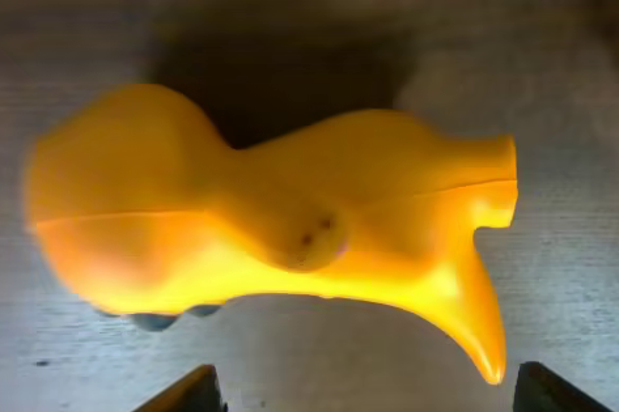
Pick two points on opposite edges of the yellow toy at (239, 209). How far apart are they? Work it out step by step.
True span ≈ 12.9 cm
Edge pixels: (26, 170), (475, 253)
Apparent span = √((475 − 26)² + (253 − 170)²) = 457 px
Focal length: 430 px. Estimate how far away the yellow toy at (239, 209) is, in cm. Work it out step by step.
Depth = focal length × true span ÷ apparent span = 430 × 12.9 ÷ 457 = 12.1 cm
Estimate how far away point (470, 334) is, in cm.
13.4
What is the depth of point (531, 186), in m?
0.177
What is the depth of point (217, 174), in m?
0.116
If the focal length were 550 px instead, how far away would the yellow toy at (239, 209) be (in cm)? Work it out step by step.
Depth = focal length × true span ÷ apparent span = 550 × 12.9 ÷ 457 = 15.5 cm
